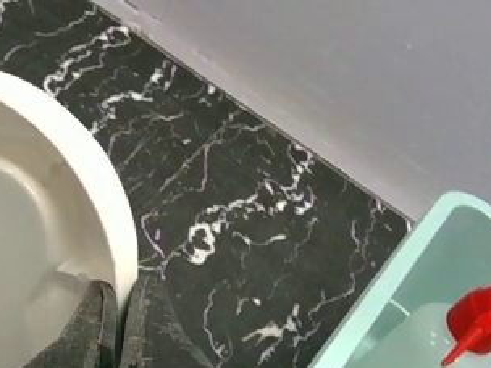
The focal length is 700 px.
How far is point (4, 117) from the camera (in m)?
0.140
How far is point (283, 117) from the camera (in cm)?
67.9
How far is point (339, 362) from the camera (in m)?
0.331
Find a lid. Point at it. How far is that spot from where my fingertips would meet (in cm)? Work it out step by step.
Where the fingertips would meet: pixel (125, 297), depth ~ 14.9 cm
Lid: pixel (486, 312), depth ~ 39.4 cm
Forward = object depth - fingertip depth = 39.4 - 14.9 = 24.5 cm
Right of the fingertips ~ 19.1 cm
Down from the fingertips ~ 3.8 cm
Straight-line distance = sqrt(forward**2 + right**2 + down**2) = sqrt(24.5**2 + 19.1**2 + 3.8**2) = 31.3 cm
